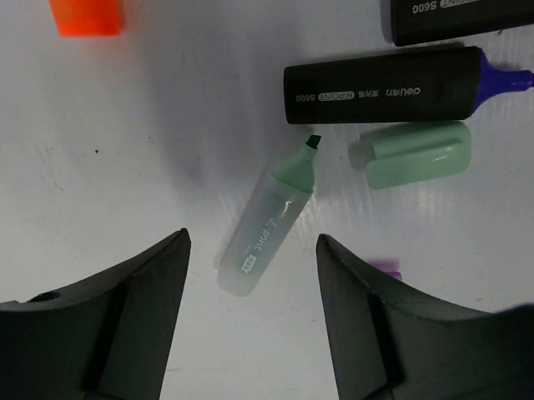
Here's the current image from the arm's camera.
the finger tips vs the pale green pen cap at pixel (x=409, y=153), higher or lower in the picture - lower
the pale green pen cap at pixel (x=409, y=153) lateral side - right
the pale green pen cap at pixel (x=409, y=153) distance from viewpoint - 137 mm
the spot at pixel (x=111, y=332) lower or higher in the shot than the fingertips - lower
